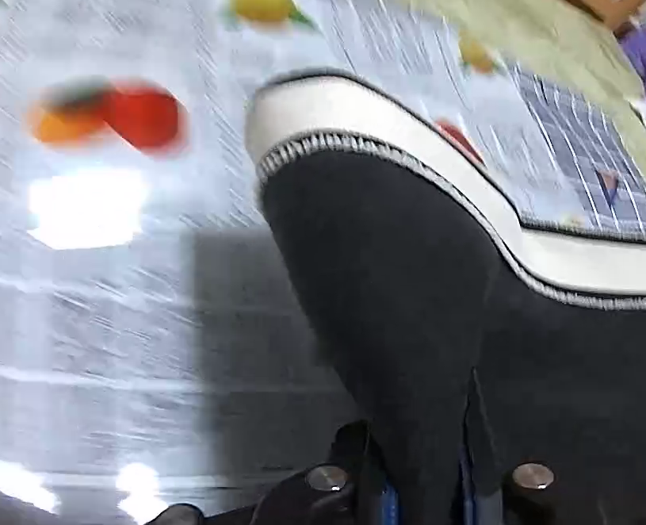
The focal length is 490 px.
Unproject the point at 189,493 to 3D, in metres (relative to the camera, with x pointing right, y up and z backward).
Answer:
(-0.054, -0.085, -0.165)

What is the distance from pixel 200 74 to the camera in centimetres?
27.4

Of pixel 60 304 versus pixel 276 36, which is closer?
pixel 60 304

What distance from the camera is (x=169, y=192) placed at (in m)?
0.228

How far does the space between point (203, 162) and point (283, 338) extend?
10.0 centimetres

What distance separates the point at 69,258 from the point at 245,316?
8.3cm

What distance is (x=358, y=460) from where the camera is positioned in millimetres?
87

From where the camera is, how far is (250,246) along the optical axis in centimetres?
23.4

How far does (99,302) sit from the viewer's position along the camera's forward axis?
0.612ft

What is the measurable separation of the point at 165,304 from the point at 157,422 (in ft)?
0.165

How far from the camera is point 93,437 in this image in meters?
0.160

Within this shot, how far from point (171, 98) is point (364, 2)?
0.262 meters

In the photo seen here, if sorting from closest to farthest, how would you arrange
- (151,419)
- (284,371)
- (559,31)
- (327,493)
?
(327,493), (151,419), (284,371), (559,31)

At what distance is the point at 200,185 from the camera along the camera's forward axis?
0.781ft

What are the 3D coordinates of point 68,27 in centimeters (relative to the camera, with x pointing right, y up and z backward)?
(-16.2, 13.7, -24.3)

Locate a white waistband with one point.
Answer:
[433,159]

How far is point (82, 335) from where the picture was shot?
0.176 metres

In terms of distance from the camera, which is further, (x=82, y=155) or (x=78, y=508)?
(x=82, y=155)
